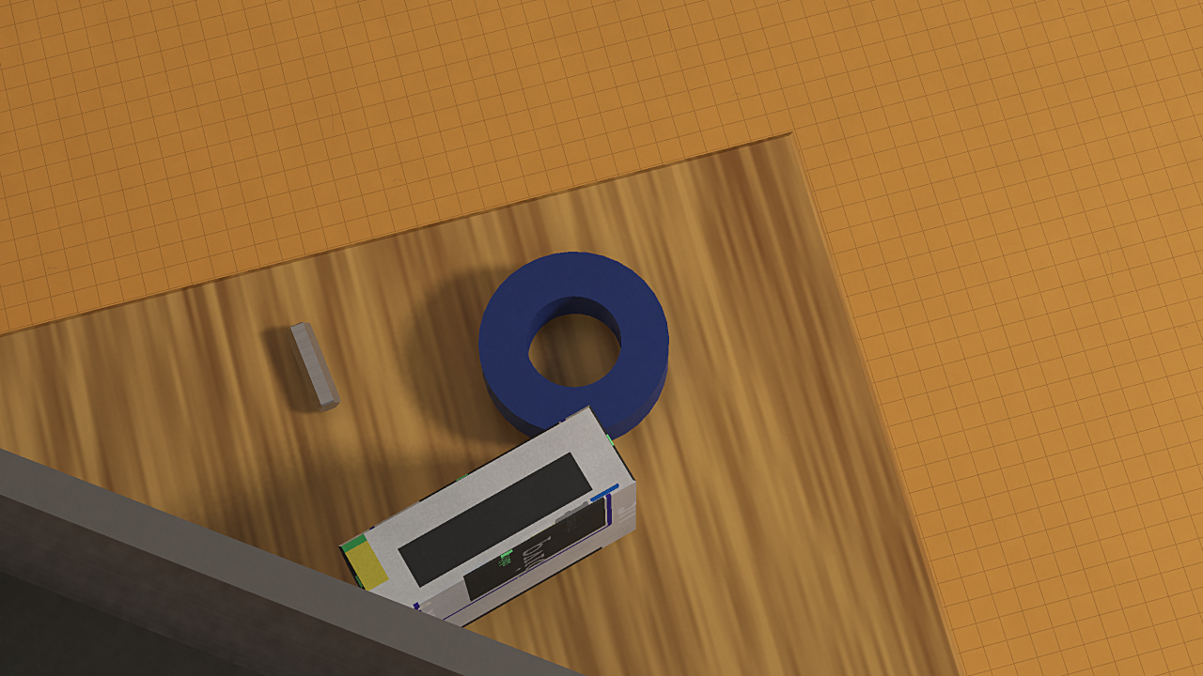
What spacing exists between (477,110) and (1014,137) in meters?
0.33

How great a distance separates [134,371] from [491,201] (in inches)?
27.70

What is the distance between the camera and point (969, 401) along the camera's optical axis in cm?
153.4

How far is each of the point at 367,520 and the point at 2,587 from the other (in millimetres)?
123

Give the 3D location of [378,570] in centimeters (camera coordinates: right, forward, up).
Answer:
(-6.9, 79.5, -7.2)

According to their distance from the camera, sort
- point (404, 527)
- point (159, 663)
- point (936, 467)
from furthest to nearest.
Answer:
point (936, 467) → point (159, 663) → point (404, 527)

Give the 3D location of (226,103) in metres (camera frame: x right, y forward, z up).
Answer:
(-0.231, 1.597, 0.145)

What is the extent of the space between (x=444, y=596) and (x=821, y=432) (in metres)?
0.15

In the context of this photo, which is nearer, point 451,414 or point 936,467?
point 451,414

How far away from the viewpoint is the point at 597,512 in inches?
31.98

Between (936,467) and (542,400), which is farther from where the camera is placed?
(936,467)

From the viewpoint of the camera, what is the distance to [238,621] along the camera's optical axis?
75.0 cm

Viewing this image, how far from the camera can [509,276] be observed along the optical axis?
874 mm

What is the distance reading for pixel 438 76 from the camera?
160.1 cm

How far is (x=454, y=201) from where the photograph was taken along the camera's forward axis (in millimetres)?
1576

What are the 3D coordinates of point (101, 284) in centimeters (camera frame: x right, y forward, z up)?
(-30.2, 156.2, 3.2)

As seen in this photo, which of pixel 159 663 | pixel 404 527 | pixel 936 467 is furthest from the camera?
pixel 936 467

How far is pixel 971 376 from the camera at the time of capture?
153.9 cm

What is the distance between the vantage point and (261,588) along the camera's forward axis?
688 millimetres

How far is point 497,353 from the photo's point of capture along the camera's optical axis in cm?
86.6

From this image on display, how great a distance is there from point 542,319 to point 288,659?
15.9 cm

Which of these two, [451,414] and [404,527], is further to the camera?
[451,414]
